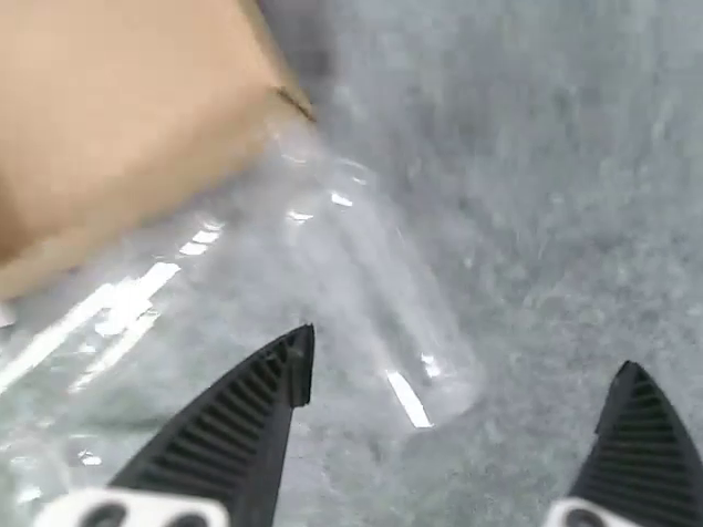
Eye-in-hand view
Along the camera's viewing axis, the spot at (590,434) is 19 centimetres out.
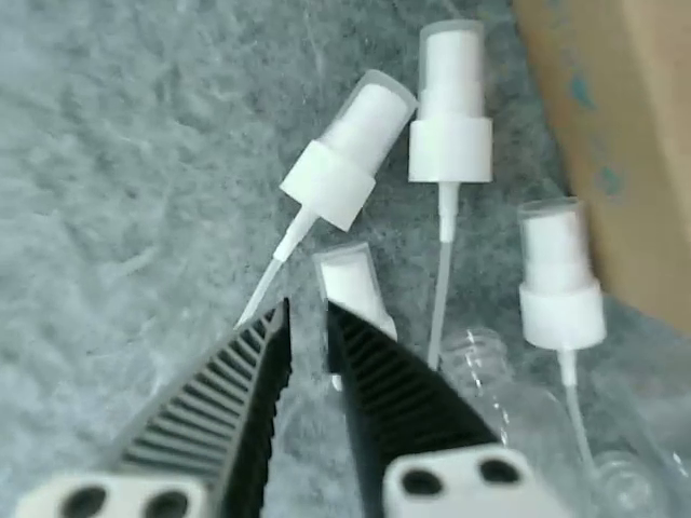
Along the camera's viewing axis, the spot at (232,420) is 9 centimetres out.
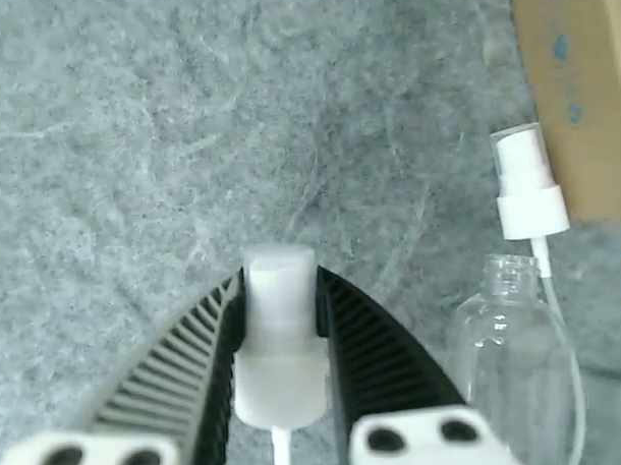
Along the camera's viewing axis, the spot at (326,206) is 19 centimetres out.
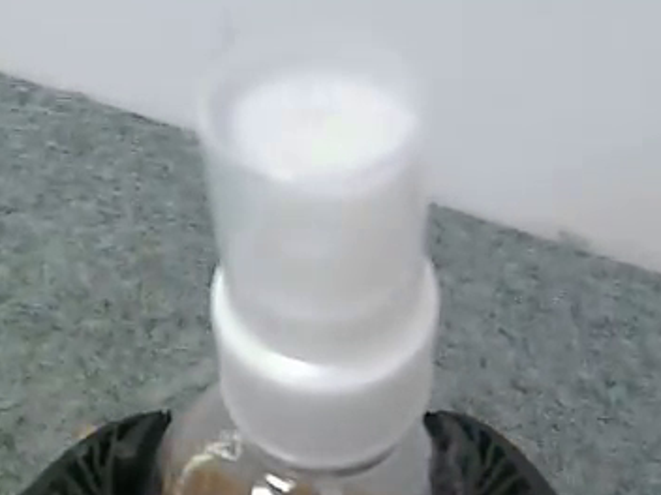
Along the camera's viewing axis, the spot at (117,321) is 24 centimetres out.
